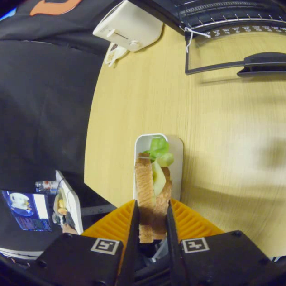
Who's closer to the camera, point 269,125 or point 57,62?

Point 269,125 is closest.

Depth order question: does point 262,201 come after point 182,219 going away from the camera?

yes

Compare the depth of point 101,128 and point 158,213. Which is farther?

It's point 101,128.

Let me know the depth of point 210,49.

Point 210,49 sits about 20.2 centimetres away.

